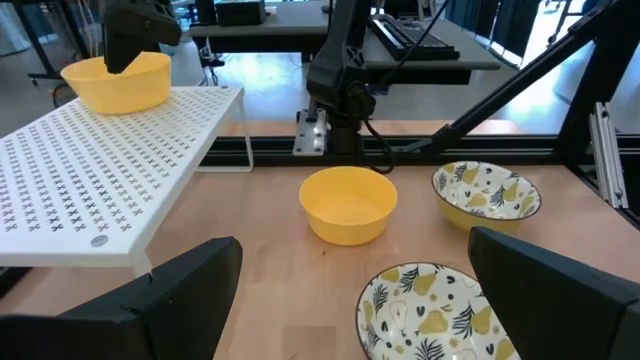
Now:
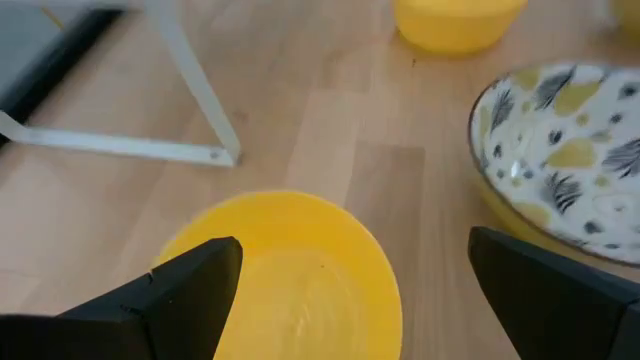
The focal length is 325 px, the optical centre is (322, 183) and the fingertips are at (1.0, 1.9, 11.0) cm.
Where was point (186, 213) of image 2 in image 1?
out of view
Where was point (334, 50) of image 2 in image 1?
[263, 246]
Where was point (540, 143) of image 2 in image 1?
[412, 316]
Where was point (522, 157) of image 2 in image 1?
[402, 329]
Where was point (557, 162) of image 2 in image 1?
[426, 329]
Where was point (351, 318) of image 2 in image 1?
out of view
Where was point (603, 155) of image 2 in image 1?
[451, 322]
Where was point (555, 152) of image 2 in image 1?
[423, 321]
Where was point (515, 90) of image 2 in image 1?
[386, 283]
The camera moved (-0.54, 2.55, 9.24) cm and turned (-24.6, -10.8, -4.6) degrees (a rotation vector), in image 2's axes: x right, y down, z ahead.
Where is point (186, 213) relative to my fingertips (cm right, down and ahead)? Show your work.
Same point in image 1: out of view, so can't triangulate
Estimated depth ≈ 22.2 cm
Right of the camera = (x − centre x) × depth / focal length = (186 − 322) × 22.2 / 325 = -9.3 cm
Down from the camera = (y − centre y) × depth / focal length = (213 − 183) × 22.2 / 325 = 2.0 cm
From the fingertips = (right, down, depth) − fingertips = (-9.3, 2.0, 22.2) − (1.0, 1.9, 11.0) = (-10.3, 0.1, 11.2) cm
Between the fingers? no
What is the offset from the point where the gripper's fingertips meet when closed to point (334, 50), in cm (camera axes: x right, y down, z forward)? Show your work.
Same point in image 1: (263, 246)
Lens distortion: small
Without the rotation = (263, 246) rotated by (24.6, 10.8, 4.6) degrees = (326, 102)
Disparity in y = 102 − 50 = 52 px
Pixels from centre = 102 − 183 = -81 px
Depth = (focal length × move down − pixels from centre × move ahead) / disparity = (325 × 2.55 − (-81) × 9.24) / 52 = (828.75 − (-748.44)) / 52 = 1577.19 / 52 = 30.3 cm
Right of the camera = (x − centre x) × depth / focal length = (334 − 322) × 30.3 / 325 = 1.1 cm
Down from the camera = (y − centre y) × depth / focal length = (50 − 183) × 30.3 / 325 = -12.4 cm
From the fingertips = (right, down, depth) − fingertips = (1.1, -12.4, 30.3) − (1.0, 1.9, 11.0) = (0.1, -14.3, 19.3) cm
Between the fingers? no
